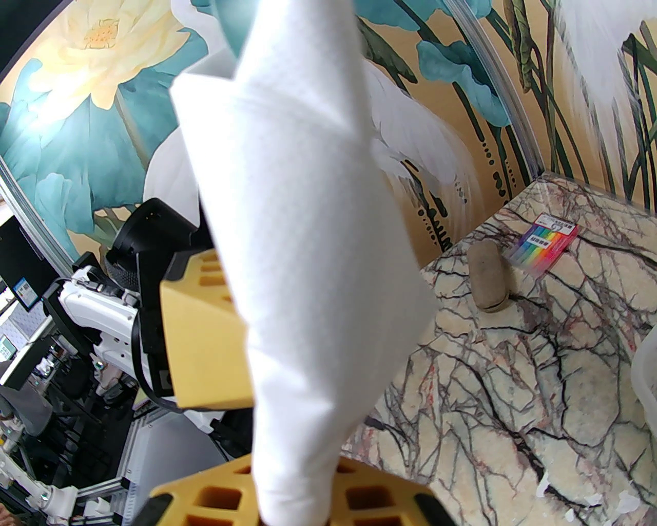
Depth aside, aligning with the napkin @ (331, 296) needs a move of 0.3 centimeters right and 5.9 centimeters up.
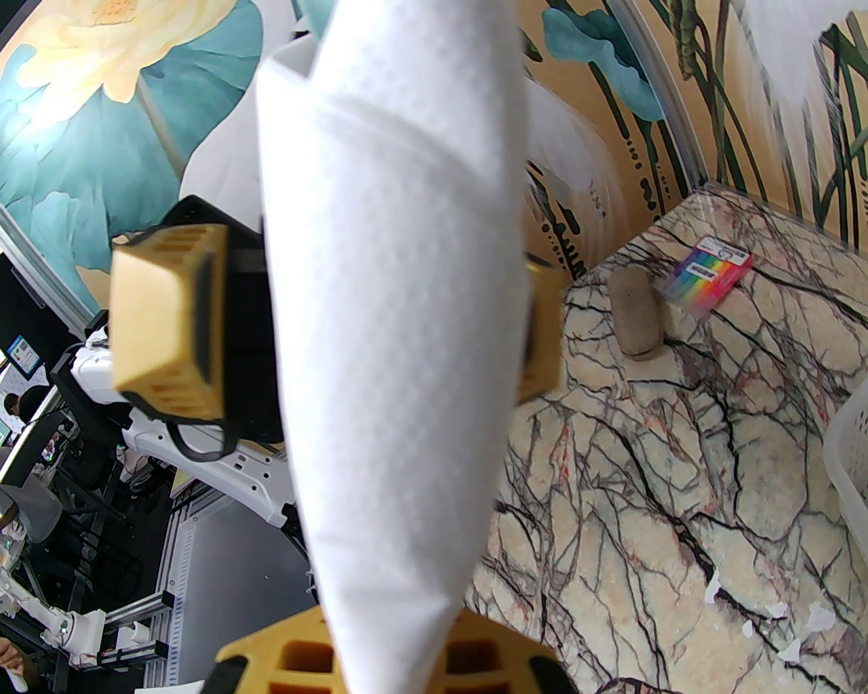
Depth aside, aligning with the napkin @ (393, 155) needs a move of 0.2 centimeters left and 8.3 centimeters up.
